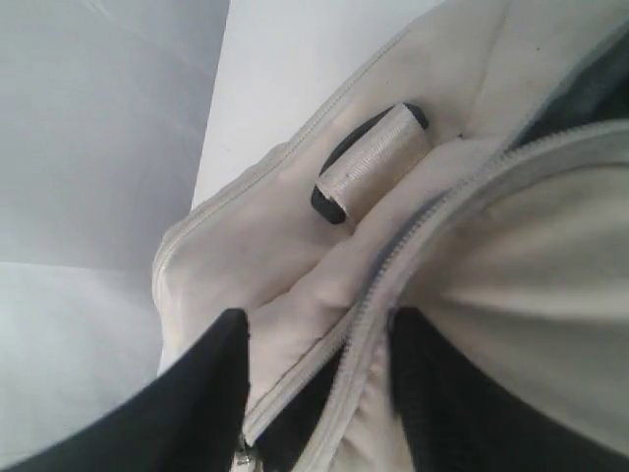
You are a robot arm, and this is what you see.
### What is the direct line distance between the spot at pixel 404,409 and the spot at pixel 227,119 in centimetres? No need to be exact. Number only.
44

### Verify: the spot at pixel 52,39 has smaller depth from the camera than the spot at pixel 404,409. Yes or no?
no

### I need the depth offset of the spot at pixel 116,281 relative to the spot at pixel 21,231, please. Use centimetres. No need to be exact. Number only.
7

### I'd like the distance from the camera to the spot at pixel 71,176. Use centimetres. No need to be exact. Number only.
47

